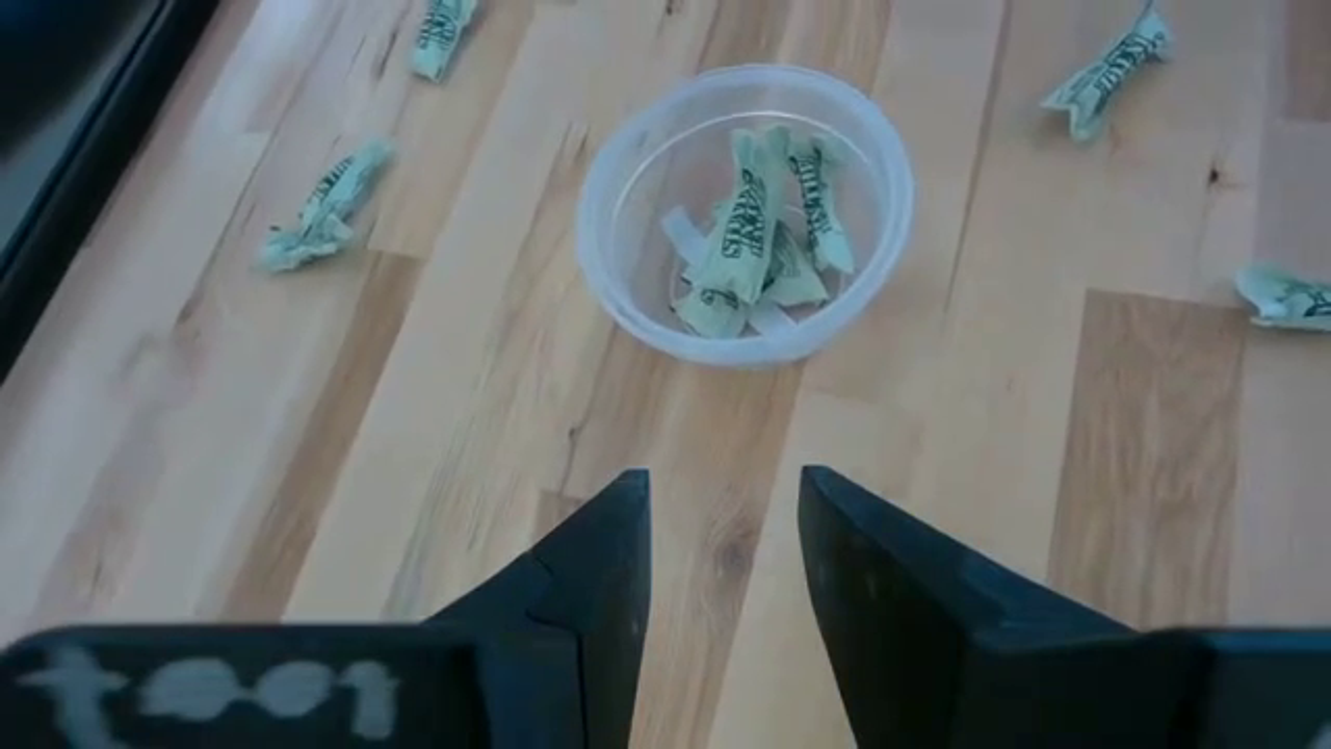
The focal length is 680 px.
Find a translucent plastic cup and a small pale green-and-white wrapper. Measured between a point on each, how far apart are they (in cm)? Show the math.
Translucent plastic cup: pixel (662, 169), depth: about 24.8 cm
Small pale green-and-white wrapper: pixel (1084, 96), depth: about 23.8 cm
Offset in the image plane: about 15.3 cm
Depth offset = 24.8 - 23.8 = 1.0 cm
Straight-line distance = sqrt(offset in the image plane^2 + depth offset^2) = sqrt(15.3^2 + 1.0^2) = 15.3 cm
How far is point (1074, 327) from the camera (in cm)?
22.7
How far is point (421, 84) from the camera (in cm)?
34.5
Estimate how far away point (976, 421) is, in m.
0.225
